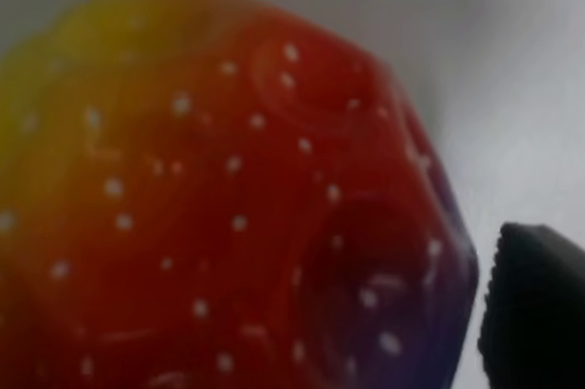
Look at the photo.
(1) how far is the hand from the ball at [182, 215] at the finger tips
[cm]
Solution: I'd put it at 4.3 cm.
